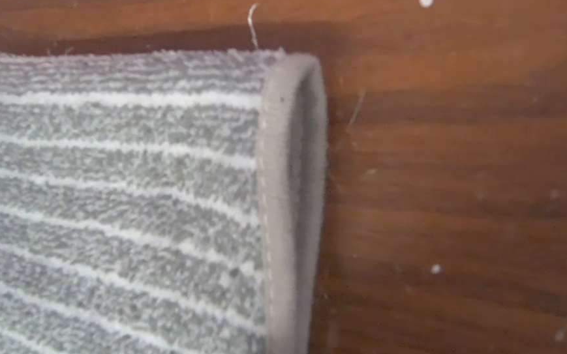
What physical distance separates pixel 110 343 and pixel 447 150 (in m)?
0.10

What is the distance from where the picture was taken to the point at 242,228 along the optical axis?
10.2cm

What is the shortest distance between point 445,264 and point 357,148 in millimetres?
31

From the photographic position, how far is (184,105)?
108 mm

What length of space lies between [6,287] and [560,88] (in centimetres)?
16.3

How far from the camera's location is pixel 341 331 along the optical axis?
4.34 inches

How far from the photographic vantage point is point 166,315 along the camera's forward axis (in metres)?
0.11

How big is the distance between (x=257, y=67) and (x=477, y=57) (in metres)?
0.05

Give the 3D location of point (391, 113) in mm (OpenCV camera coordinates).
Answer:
(25, -14, 105)

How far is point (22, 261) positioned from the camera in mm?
137

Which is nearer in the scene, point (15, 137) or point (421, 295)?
point (421, 295)

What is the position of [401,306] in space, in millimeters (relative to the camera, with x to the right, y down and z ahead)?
(27, 27, 105)

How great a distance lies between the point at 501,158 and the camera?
96 millimetres

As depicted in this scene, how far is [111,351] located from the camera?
121 millimetres

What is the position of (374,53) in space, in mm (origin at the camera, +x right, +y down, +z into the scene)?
(21, -28, 106)

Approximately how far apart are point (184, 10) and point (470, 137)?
0.282 ft

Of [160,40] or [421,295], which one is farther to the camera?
[160,40]

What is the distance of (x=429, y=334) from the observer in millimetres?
102

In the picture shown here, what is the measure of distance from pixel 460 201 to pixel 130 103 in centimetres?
8.5

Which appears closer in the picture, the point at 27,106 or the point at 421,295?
the point at 421,295

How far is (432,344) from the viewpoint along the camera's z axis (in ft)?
0.34
